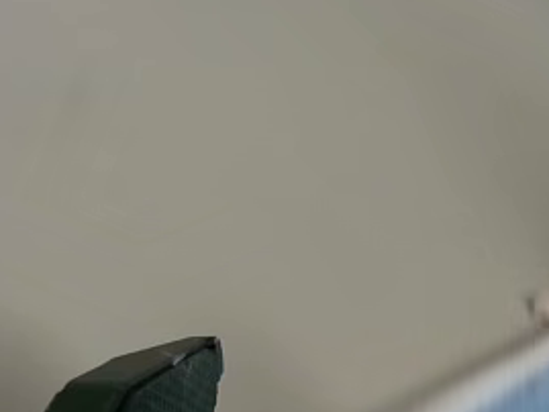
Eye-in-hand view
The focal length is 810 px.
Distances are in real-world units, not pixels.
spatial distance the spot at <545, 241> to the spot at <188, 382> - 26 cm.
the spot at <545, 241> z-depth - 32 cm.
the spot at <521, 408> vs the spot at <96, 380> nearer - The spot at <96, 380>.
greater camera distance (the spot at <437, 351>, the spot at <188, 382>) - The spot at <437, 351>.
